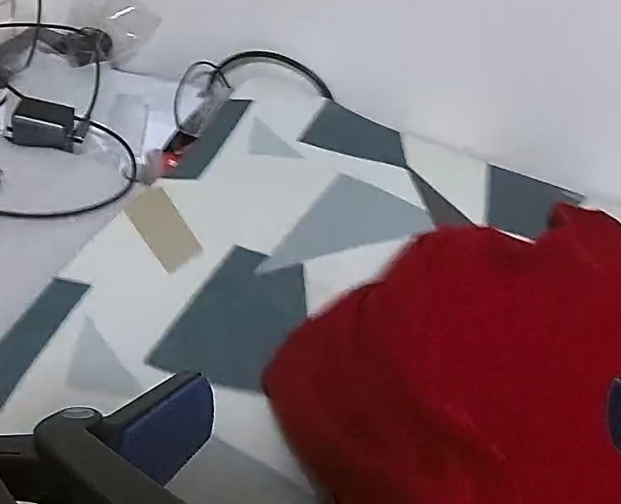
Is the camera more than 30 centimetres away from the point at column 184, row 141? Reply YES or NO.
YES
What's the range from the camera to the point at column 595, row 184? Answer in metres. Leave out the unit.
0.612
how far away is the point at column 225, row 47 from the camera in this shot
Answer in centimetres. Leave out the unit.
64.7
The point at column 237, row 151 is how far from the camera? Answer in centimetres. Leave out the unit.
56.9
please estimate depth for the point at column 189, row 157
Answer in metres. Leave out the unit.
0.550
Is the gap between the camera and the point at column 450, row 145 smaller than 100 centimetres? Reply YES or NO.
YES
